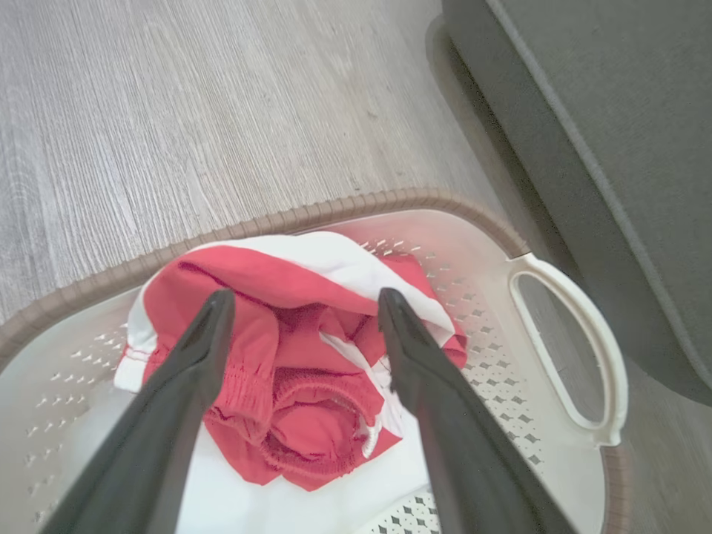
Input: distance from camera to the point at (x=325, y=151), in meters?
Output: 0.376 m, roughly.
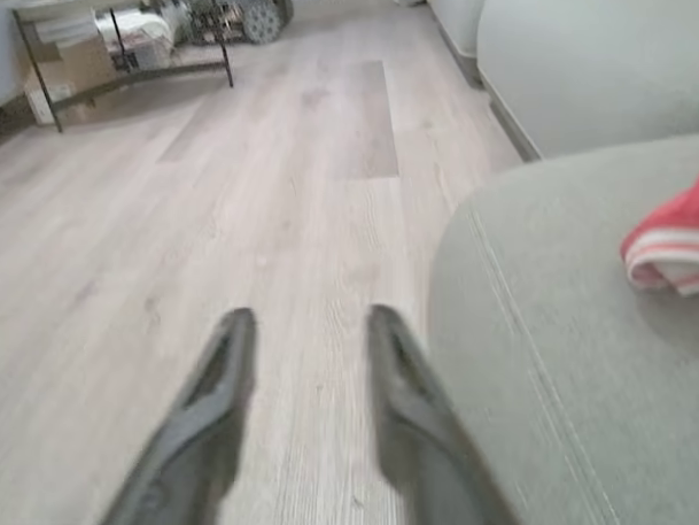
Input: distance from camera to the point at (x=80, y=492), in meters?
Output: 0.712 m, roughly.
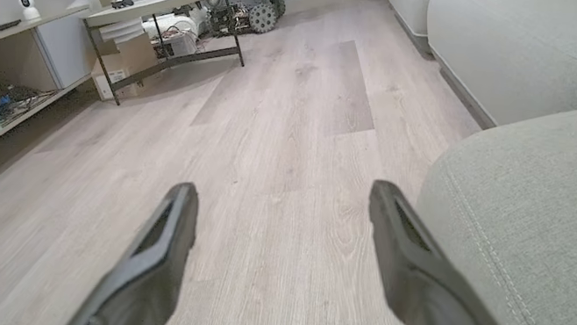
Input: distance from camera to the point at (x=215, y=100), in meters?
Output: 1.974 m, roughly.
